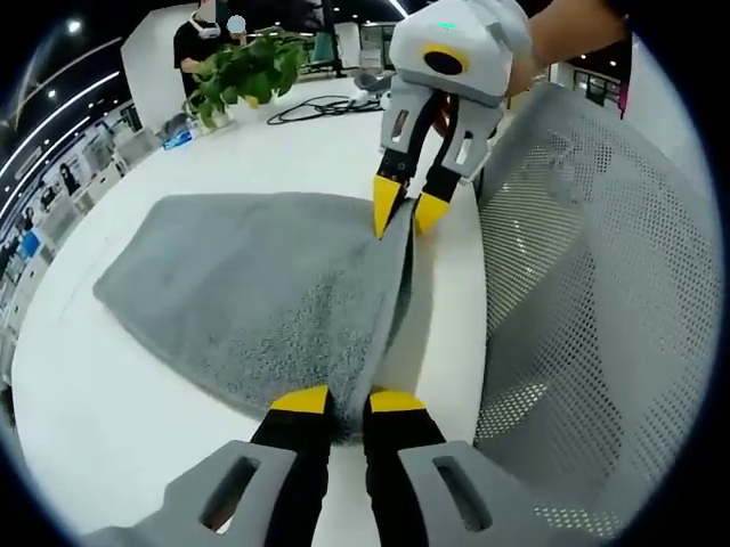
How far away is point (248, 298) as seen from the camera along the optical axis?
0.155 meters

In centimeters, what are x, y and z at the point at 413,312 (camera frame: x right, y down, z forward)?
(3.6, 2.4, 15.6)

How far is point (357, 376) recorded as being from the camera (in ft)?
0.365

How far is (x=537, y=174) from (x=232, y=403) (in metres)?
0.301

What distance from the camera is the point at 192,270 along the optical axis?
0.576ft

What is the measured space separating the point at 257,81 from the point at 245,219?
510 millimetres

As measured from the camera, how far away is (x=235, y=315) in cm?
14.7

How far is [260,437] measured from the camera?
61 mm

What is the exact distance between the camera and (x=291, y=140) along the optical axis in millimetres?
383

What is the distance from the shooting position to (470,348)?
13.7 centimetres

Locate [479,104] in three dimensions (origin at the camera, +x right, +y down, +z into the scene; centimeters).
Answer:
(9.2, -13.1, 13.2)

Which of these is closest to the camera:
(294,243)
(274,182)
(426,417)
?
(426,417)

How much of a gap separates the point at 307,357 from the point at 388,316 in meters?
0.051

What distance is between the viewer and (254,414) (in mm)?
113

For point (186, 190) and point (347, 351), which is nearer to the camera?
point (347, 351)

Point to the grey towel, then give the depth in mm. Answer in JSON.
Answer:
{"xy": [250, 285], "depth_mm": 162}

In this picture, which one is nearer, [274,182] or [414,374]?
[414,374]

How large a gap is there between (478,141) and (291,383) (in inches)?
8.04
